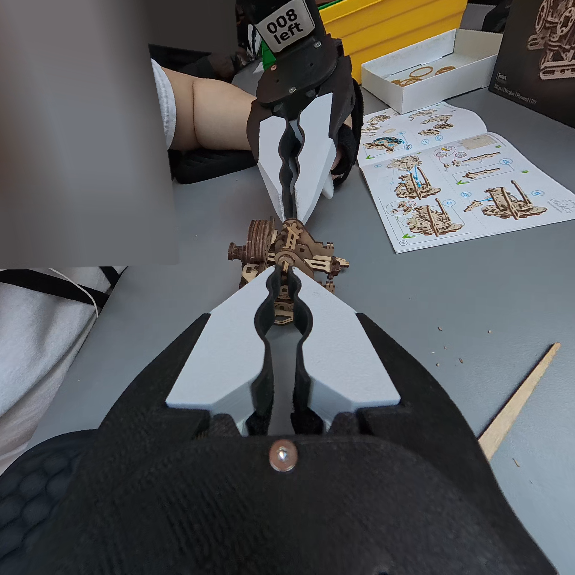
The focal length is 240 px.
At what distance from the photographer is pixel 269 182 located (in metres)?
0.183

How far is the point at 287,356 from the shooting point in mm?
175

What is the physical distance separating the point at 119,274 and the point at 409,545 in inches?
13.62

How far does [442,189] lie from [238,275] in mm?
216

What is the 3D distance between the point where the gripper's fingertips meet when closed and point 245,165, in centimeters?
29.9

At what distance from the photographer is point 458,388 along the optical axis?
13.6 centimetres

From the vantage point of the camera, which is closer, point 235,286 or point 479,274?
point 479,274

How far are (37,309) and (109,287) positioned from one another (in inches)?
3.01

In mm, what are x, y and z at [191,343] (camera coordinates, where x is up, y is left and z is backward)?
(-19, 32, -82)

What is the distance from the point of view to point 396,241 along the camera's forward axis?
0.212m

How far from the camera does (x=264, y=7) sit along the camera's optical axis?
0.170 meters

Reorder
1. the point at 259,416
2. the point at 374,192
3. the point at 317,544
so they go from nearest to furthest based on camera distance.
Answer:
the point at 317,544 → the point at 259,416 → the point at 374,192

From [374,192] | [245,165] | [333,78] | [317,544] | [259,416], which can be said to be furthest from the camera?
[245,165]

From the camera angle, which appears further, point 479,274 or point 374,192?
point 374,192

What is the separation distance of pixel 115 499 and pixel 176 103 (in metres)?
0.454

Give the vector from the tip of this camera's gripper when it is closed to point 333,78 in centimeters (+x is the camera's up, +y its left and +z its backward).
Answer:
(14.3, -3.6, -2.7)

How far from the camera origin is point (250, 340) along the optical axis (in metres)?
0.083

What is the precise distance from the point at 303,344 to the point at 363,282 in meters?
0.130

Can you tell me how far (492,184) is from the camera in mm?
222

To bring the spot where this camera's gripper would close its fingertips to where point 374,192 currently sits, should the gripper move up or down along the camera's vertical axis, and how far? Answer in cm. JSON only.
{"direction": "up", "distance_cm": 8.8}

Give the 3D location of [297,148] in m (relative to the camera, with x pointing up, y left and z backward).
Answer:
(0.122, -0.009, -0.210)

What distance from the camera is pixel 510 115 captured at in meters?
0.279

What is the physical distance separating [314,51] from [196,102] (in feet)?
0.818

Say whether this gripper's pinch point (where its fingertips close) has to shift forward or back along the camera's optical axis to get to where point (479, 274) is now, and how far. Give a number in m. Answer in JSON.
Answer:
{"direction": "forward", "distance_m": 0.020}

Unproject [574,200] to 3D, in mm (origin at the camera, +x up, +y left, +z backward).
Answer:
(68, -224, -188)

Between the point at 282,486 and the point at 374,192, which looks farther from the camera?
the point at 374,192

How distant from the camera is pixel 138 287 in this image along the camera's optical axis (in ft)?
0.893
